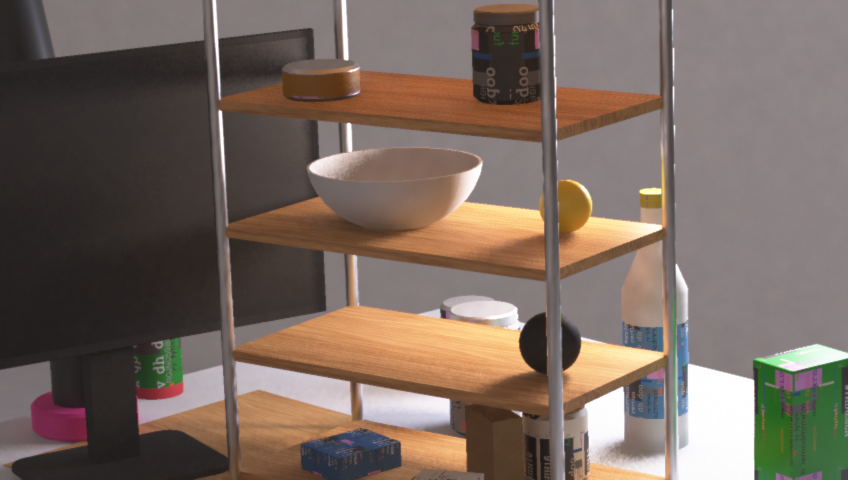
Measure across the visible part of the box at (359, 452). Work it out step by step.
True span ≈ 11.6 cm
Edges: (301, 468), (400, 442)
Span in pixels = √((400 − 301)² + (468 − 442)²) = 102 px
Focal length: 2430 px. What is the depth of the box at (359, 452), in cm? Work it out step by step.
Distance = focal length × true span / span in pixels = 2430 × 11.6 / 102 = 276.4 cm
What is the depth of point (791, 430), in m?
2.563
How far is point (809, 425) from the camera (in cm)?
257.4
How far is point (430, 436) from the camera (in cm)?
285.7
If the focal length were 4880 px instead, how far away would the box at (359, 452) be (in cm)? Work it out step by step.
Distance = focal length × true span / span in pixels = 4880 × 11.6 / 102 = 555.0 cm
